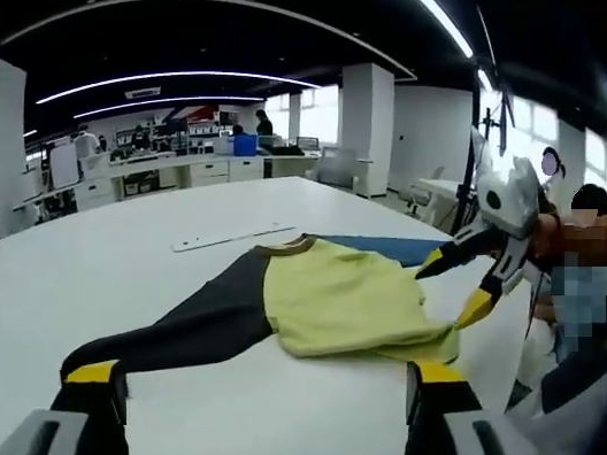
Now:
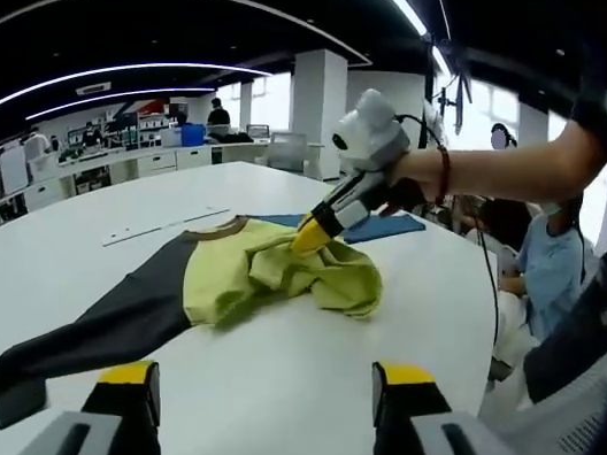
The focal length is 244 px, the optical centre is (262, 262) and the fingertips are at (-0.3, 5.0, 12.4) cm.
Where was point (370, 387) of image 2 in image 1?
[405, 386]
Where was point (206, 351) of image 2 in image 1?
[279, 360]
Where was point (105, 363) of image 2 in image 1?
[187, 363]
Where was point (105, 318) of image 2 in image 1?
[190, 321]
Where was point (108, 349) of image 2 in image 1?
[193, 350]
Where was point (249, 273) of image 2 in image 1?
[325, 290]
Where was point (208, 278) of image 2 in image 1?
[286, 292]
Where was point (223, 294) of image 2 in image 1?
[303, 308]
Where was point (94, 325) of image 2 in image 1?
[179, 327]
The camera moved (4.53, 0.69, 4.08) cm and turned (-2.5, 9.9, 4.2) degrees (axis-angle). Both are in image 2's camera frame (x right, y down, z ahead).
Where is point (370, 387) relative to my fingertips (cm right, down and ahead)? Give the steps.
In image 1: (405, 386)
Lens distortion: too large to triangulate
Depth by eye ≈ 18.5 cm
Right of the camera ≈ 9.9 cm
Down from the camera ≈ 11.5 cm
Offset = (right, down, depth) − fingertips = (9.9, 11.5, 18.5) − (-0.3, 5.0, 12.4) = (10.2, 6.5, 6.1) cm
Between the fingers? no
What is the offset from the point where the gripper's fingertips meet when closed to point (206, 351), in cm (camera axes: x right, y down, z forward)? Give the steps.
In image 1: (279, 360)
Lens distortion: too large to triangulate
Depth by eye ≈ 22.0 cm
Right of the camera ≈ -5.5 cm
Down from the camera ≈ 8.6 cm
Offset = (right, down, depth) − fingertips = (-5.5, 8.6, 22.0) − (-0.3, 5.0, 12.4) = (-5.2, 3.6, 9.6) cm
Between the fingers? no
